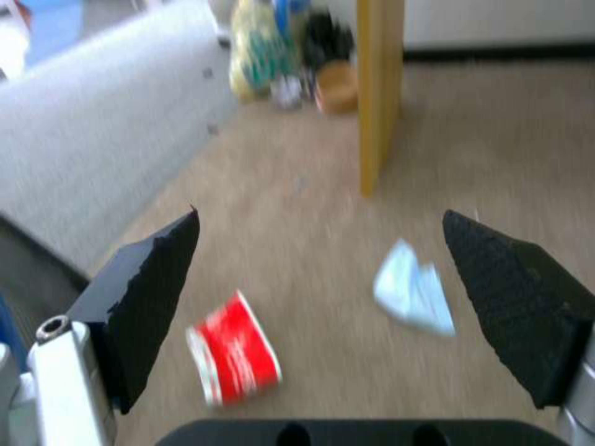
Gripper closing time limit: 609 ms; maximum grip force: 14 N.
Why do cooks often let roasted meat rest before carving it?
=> Resting helps the meat hold on to more of its juices when it is cut.
Could you work out the distance between the surface at (182,134) and the surface at (61,199), in mm?
=> ~401 millimetres
Tell me the distance from the viewpoint to the pale blue tissue near (413,295). (in mm)
=> ~476 millimetres
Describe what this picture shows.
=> A gripper with two dark fingers is held over a brown surface with a few scattered items on it, and a blurry cluster of other things lies further back.
Which of the surface at (396,152) and the surface at (61,199) is at the front, depth-wise?
=> the surface at (396,152)
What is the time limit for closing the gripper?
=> The gripper closing time limit is 609 ms.
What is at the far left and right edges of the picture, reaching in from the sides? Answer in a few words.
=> Dark gripper fingers
How far would I have to move to get from the surface at (545,358) to the pale blue tissue near (413,295) in a straight line, in mm?
=> ~422 millimetres
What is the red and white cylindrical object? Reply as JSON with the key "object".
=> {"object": "can"}
